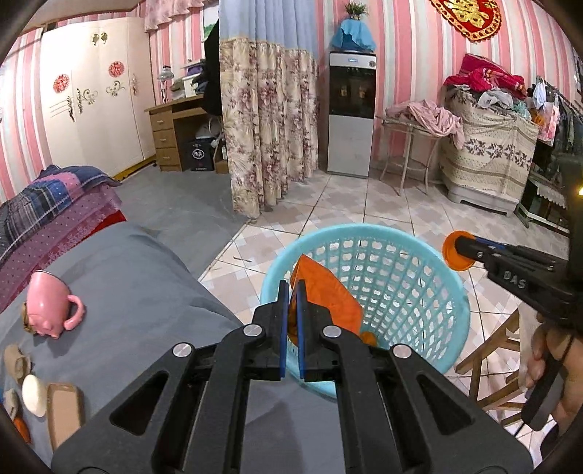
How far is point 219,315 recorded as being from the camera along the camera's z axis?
0.23m

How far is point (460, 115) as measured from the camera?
44.19 inches

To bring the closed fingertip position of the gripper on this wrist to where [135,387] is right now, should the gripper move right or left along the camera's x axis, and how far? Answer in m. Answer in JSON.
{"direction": "left", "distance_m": 0.047}

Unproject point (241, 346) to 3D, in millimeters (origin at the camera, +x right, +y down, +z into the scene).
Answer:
(-17, 38, 68)

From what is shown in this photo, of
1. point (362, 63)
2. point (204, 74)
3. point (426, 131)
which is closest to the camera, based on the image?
point (426, 131)

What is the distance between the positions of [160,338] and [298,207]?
47.92 inches

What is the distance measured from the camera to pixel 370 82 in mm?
1303

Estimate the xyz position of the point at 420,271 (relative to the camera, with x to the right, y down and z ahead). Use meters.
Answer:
(0.190, 0.057, 0.289)

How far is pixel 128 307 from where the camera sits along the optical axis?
211mm

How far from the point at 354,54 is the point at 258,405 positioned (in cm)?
182.9

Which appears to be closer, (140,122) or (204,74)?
(204,74)

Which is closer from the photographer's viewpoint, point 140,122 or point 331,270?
point 331,270

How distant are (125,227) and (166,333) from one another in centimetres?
26.5

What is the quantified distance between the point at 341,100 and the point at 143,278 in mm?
1698

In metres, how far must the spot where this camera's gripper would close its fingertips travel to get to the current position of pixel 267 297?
0.10

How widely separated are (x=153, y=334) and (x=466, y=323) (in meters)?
0.33

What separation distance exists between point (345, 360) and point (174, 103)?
2238 mm

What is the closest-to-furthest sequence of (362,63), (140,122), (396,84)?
(362,63) < (396,84) < (140,122)

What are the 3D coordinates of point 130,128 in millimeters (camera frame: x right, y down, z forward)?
(-1942, -1249, 1993)

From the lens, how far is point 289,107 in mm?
1197

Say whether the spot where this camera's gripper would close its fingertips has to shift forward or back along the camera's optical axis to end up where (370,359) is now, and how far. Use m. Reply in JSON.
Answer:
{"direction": "back", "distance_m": 0.069}

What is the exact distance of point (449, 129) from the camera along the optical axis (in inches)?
40.91

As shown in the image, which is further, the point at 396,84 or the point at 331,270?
the point at 396,84

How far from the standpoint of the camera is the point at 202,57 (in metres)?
1.74

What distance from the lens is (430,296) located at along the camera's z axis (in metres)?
0.27

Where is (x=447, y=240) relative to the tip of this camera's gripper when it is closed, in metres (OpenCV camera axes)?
(0.152, -0.027, 0.050)

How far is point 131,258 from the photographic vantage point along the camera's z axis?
11.02 inches
